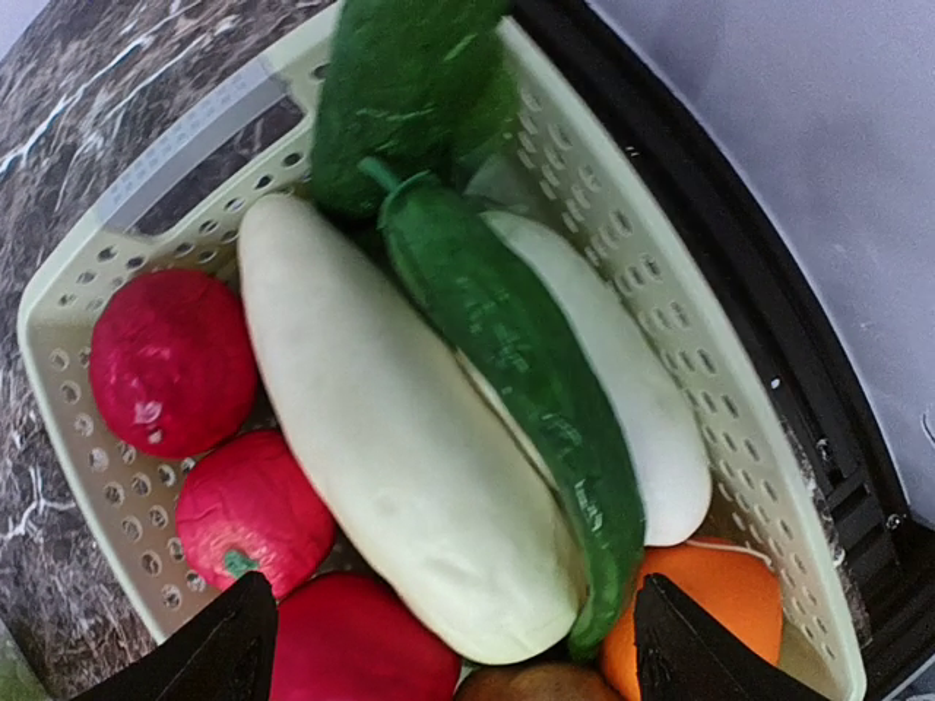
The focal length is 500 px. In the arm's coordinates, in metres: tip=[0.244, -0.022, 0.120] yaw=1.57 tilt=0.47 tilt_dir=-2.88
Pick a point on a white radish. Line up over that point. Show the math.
White radish: pixel (395, 440)
Spot straight below the gripper: (478, 526)
Offset right in the image: about -0.025 m
Offset up in the image: about 0.026 m
Image right, in the arm's axes = (cos(yaw), sin(yaw)) = (cos(1.57), sin(1.57)) = (0.001, 1.000)
Image up, in the arm's axes = (-sin(yaw), cos(yaw)) = (-1.000, 0.001)
Move = offset right * image right + offset up * image up = -0.025 * (0.001, 1.000) + 0.026 * (-1.000, 0.001) = (-0.026, -0.025) m
New position = tip + move = (0.244, -0.022) + (-0.026, -0.025) = (0.218, -0.047) m
Length of the move = sqrt((-0.026)^2 + (-0.025)^2) = 0.036 m
Lined up before moving (within 0.02 m)? 0.036 >= 0.02, so no
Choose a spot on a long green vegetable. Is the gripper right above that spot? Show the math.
Long green vegetable: pixel (506, 351)
Spot straight below the gripper: (478, 526)
Offset right in the image: about 0.008 m
Offset up in the image: about 0.052 m
Image right, in the arm's axes = (cos(yaw), sin(yaw)) = (cos(1.57), sin(1.57)) = (0.001, 1.000)
Image up, in the arm's axes = (-sin(yaw), cos(yaw)) = (-1.000, 0.001)
Move = offset right * image right + offset up * image up = 0.008 * (0.001, 1.000) + 0.052 * (-1.000, 0.001) = (-0.052, 0.008) m
New position = tip + move = (0.244, -0.022) + (-0.052, 0.008) = (0.192, -0.014) m
Length of the move = sqrt((-0.052)^2 + 0.008^2) = 0.053 m
Lined up (within 0.02 m)? 0.053 >= 0.02, so no
